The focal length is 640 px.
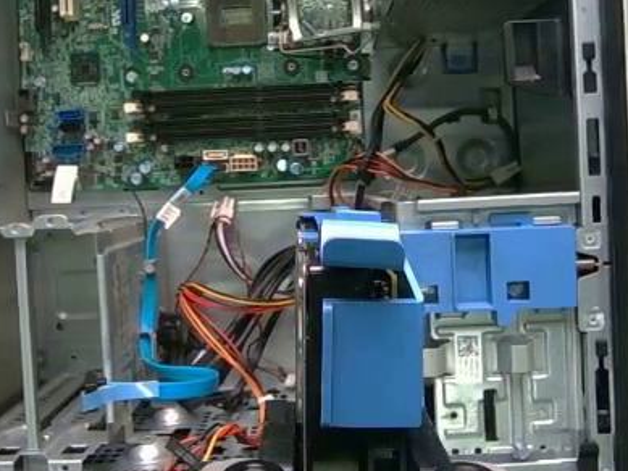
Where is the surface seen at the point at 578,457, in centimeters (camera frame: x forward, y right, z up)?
(31.3, 12.6, -10.5)

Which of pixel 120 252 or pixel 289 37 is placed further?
pixel 289 37

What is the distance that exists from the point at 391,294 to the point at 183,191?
0.289 metres

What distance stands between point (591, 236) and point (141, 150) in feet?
0.974

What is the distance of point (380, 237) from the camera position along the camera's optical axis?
129 millimetres

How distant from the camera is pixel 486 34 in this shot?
0.446 m

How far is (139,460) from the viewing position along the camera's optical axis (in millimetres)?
337

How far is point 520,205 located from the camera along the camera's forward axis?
30.3 cm

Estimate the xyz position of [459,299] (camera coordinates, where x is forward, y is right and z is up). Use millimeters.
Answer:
(305, 68, -30)

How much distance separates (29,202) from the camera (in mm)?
456

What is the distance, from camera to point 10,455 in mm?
331

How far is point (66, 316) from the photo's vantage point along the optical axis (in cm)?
47.3

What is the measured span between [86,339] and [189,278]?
0.306 ft

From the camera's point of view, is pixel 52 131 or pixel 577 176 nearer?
pixel 577 176

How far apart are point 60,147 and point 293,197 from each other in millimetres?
168

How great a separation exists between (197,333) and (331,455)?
11.09 inches

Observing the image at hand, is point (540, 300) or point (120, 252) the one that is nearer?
point (540, 300)

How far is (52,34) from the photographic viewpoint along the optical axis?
0.439 m

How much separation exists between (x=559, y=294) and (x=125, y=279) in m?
0.231

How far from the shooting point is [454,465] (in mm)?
116

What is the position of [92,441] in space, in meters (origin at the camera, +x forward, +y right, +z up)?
(0.342, -0.117, -0.108)

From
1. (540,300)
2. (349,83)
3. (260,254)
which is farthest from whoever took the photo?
(260,254)

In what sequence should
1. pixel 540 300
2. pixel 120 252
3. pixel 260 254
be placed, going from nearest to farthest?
1. pixel 540 300
2. pixel 120 252
3. pixel 260 254
